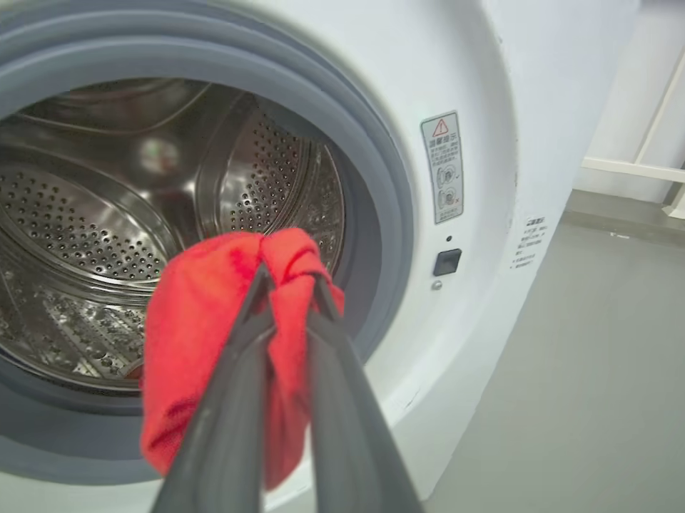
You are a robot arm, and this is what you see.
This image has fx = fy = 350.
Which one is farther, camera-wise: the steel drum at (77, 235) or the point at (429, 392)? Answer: The steel drum at (77, 235).
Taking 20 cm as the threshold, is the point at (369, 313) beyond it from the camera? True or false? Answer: True.
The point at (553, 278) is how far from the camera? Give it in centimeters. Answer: 118.3 cm.
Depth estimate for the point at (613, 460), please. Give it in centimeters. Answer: 67.9 cm.
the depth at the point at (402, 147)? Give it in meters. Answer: 0.228 m.
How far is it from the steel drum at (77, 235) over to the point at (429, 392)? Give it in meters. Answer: 0.555 m.
